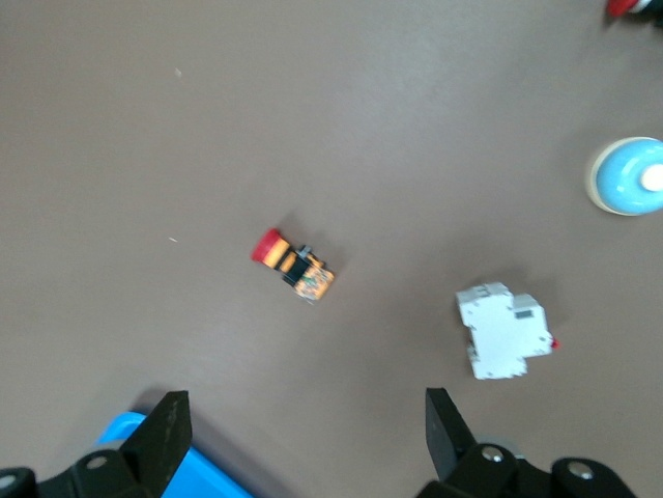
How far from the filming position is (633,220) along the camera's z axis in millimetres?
346

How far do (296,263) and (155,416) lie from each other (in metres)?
0.256

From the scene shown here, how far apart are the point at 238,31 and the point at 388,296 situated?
0.946ft

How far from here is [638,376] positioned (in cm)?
37.0

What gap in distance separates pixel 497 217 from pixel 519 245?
33 mm

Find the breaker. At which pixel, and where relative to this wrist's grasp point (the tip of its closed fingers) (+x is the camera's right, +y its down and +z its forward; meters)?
[505,331], offset (0.160, 0.011, 0.184)

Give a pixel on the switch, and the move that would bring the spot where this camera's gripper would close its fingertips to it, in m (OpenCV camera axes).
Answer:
(295, 266), offset (-0.025, -0.045, 0.216)

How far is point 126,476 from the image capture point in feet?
0.318

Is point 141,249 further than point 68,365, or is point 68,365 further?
point 68,365

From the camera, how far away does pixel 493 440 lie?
1.339 ft

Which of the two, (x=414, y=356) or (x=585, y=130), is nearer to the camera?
(x=585, y=130)

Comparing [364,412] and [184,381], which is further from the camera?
[184,381]

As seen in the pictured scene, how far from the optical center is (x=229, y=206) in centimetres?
40.8

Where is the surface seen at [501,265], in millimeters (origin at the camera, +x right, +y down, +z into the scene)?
(157, 13, 373)

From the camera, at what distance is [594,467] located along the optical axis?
0.310ft

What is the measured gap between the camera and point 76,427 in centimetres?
50.1

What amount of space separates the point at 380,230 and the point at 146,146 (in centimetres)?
25.5

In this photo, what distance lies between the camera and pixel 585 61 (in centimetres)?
32.7

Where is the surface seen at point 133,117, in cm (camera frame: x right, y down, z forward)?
(-20.5, -13.6, 40.7)
